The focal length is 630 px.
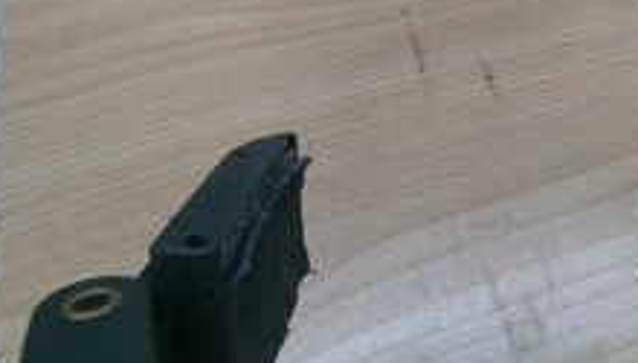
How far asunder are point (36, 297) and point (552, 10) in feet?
0.632

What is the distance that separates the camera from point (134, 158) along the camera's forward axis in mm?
223

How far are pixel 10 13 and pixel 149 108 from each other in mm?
82

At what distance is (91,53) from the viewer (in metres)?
0.246

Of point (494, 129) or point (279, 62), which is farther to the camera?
point (279, 62)

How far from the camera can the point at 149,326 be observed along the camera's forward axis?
67 millimetres

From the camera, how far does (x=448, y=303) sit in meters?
0.179

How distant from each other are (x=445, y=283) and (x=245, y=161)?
10.5 centimetres

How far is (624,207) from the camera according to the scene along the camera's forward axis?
177mm

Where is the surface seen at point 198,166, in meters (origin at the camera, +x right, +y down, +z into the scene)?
(-0.038, -0.005, 0.216)

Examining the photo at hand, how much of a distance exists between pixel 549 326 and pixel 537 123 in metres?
0.064

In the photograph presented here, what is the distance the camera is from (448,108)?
20.4cm

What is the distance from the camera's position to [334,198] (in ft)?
0.657

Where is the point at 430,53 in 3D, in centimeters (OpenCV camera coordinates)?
(3.9, -4.4, 21.4)

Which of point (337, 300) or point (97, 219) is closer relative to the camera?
point (337, 300)

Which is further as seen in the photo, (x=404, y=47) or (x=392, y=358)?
(x=404, y=47)

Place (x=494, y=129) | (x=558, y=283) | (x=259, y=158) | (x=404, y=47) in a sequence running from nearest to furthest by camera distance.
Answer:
1. (x=259, y=158)
2. (x=558, y=283)
3. (x=494, y=129)
4. (x=404, y=47)

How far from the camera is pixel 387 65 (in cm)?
21.6

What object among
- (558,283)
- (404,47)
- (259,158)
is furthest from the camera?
(404,47)

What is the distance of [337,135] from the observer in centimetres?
20.9

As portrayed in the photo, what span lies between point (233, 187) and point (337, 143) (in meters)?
0.124

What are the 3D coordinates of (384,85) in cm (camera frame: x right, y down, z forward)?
(2.3, -3.3, 21.3)

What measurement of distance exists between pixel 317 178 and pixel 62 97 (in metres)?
0.103
